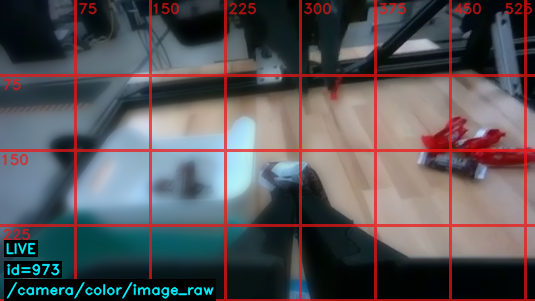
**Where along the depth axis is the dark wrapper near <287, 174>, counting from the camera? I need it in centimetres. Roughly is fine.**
11 centimetres

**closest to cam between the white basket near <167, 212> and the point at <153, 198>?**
the white basket near <167, 212>

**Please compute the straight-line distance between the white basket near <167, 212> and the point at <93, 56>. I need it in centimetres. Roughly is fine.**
394 centimetres

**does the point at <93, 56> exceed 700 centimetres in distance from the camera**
no

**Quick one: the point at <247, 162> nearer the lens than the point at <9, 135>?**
yes

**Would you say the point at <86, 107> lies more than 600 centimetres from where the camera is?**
no

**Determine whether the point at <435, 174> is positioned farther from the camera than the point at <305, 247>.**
yes

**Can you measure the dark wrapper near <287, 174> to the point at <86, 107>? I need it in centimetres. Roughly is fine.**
284 centimetres

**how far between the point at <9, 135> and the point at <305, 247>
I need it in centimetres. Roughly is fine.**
294 centimetres

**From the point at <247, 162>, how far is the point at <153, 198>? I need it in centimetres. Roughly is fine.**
16 centimetres

